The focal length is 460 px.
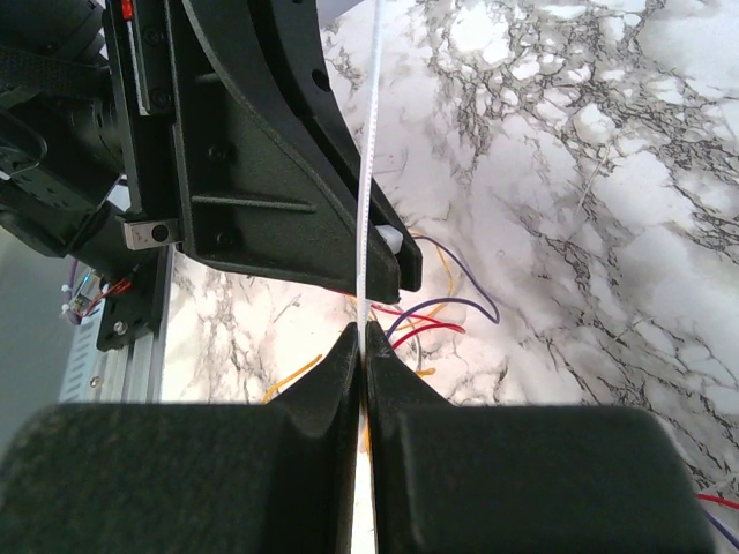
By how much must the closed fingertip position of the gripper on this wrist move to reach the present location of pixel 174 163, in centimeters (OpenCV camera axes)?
(-6.4, -5.9, 1.1)

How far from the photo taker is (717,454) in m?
0.186

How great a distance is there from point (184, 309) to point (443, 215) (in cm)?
23.7

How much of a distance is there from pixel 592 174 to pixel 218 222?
0.768ft

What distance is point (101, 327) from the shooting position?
422mm

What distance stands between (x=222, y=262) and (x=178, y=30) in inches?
2.80

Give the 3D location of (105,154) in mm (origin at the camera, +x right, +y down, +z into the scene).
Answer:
(-131, -62, 221)

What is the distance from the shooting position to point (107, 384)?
0.387 m

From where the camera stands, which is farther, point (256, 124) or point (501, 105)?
point (501, 105)

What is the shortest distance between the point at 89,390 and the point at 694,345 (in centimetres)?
44.5

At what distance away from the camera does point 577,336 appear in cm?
23.6

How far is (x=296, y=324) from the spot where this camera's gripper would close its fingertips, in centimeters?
18.5

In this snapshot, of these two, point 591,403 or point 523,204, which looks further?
point 523,204

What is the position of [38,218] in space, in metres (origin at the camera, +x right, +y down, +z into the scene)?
(-0.271, -0.049, 0.365)

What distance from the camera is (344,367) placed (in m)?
0.103

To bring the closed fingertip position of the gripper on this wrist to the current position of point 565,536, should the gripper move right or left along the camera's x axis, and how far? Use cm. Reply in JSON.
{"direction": "right", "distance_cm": 1.8}

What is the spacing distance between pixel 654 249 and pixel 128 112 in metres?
0.253

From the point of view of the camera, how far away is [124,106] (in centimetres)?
14.9

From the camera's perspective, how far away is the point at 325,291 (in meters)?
0.332

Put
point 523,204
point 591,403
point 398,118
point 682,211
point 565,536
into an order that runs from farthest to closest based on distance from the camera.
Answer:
1. point 398,118
2. point 523,204
3. point 682,211
4. point 591,403
5. point 565,536

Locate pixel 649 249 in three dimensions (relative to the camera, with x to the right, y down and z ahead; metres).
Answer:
(0.150, -0.016, 0.243)

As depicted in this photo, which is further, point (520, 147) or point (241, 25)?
point (520, 147)

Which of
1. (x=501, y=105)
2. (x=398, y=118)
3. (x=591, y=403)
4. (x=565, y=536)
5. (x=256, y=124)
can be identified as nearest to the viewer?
(x=565, y=536)

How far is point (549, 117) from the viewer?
0.325 meters

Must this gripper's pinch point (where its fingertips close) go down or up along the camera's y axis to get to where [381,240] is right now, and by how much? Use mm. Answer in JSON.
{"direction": "up", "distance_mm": 29}

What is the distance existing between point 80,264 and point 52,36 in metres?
0.390

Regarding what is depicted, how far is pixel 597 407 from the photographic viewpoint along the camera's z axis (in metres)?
0.034
